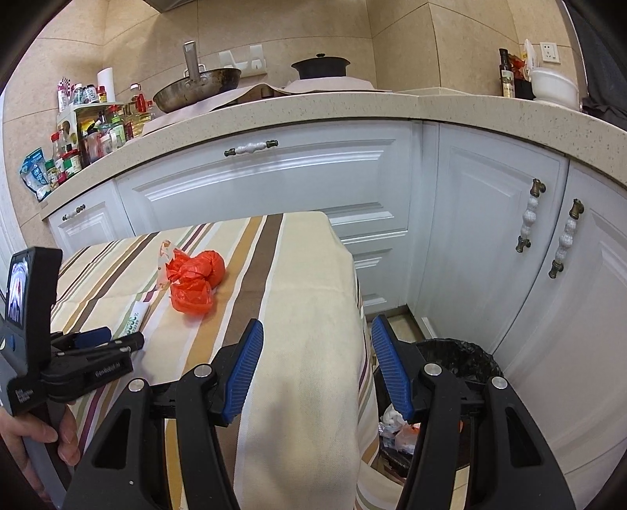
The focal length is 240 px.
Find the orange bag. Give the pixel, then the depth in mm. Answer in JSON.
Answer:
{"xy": [195, 278], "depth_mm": 223}

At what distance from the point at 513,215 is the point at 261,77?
1041 mm

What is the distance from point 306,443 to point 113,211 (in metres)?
0.702

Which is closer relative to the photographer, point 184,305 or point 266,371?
point 266,371

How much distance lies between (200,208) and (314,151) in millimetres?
305

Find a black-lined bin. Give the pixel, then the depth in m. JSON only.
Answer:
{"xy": [463, 353], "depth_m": 0.395}

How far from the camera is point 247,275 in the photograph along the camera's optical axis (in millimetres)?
277

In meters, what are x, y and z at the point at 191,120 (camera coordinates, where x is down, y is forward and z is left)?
(-0.306, 0.399, 0.270)

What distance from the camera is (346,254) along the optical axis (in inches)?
12.13

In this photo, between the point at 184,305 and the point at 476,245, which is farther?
the point at 476,245

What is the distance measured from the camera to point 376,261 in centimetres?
71.1

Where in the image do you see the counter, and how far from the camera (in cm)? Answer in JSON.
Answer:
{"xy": [313, 105], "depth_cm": 43.0}

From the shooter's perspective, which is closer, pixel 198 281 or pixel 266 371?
pixel 266 371

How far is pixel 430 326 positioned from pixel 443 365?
0.888 feet

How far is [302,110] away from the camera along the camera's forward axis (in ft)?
1.423

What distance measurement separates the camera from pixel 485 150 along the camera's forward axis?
1.061 ft

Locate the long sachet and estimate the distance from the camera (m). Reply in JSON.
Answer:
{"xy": [135, 316], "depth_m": 0.215}

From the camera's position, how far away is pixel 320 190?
564 millimetres

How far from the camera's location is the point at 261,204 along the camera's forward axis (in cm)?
55.7

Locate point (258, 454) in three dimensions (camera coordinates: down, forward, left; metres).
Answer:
(0.121, 0.114, 0.037)

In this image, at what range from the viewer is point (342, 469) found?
10.4cm
